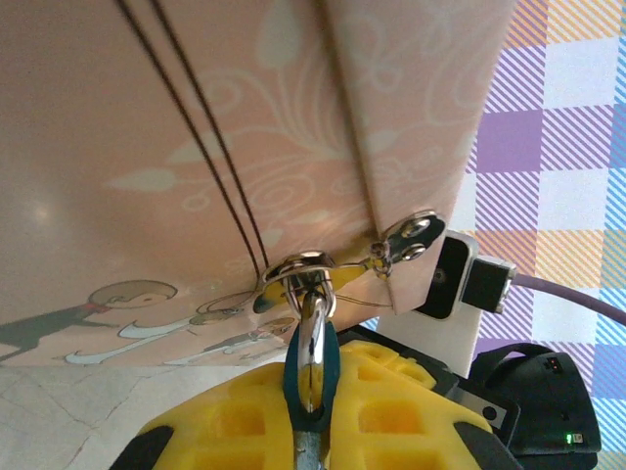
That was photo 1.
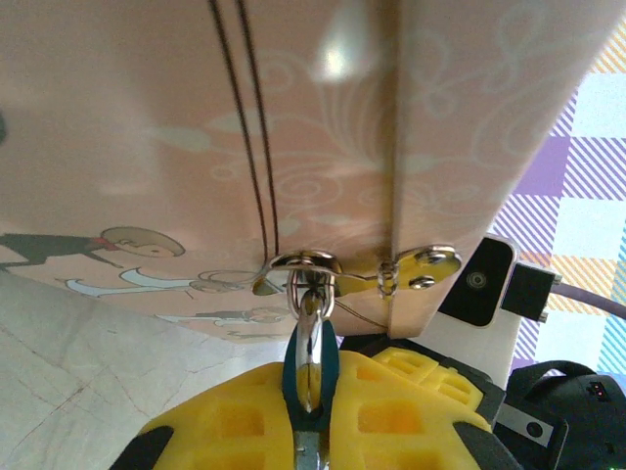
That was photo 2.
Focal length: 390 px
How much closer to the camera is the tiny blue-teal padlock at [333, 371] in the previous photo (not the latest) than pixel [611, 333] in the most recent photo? 50.0 cm
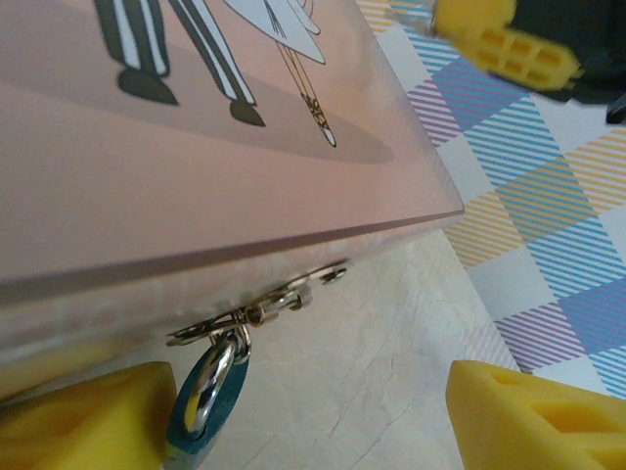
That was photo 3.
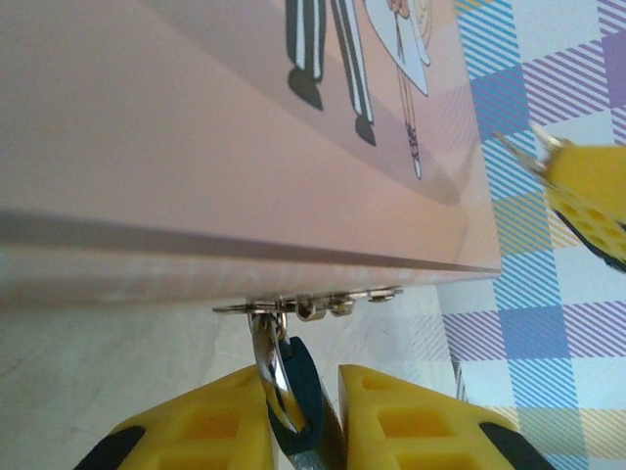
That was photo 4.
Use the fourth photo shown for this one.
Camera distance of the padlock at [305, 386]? 7.0 cm
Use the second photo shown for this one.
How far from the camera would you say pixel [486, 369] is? 18.0 cm
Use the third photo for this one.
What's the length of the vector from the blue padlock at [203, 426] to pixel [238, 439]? 6.1 cm
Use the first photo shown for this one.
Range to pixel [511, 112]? 56.0 cm
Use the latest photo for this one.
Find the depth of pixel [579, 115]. 50.1 cm
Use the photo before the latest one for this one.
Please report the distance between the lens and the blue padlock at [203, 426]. 7.4 cm
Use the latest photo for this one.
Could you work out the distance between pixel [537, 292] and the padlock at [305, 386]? 61.7 cm
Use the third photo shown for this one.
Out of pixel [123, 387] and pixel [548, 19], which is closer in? pixel [123, 387]
